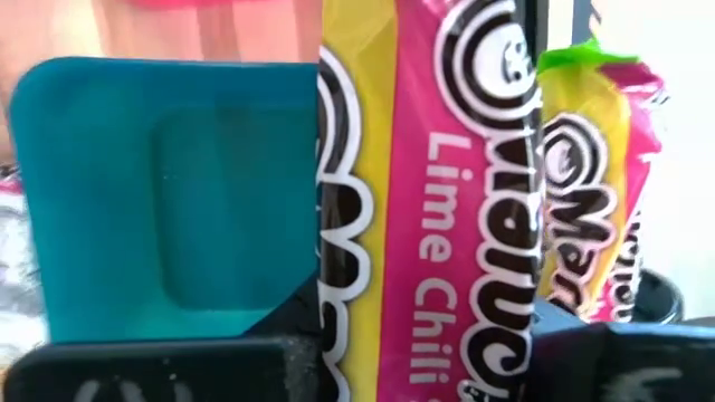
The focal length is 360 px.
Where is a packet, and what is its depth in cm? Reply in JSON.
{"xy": [430, 182], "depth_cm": 5.8}
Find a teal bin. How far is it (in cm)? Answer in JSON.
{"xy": [182, 225], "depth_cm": 17.8}
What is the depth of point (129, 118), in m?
0.14
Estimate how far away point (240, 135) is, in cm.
17.2
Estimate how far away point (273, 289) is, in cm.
19.0
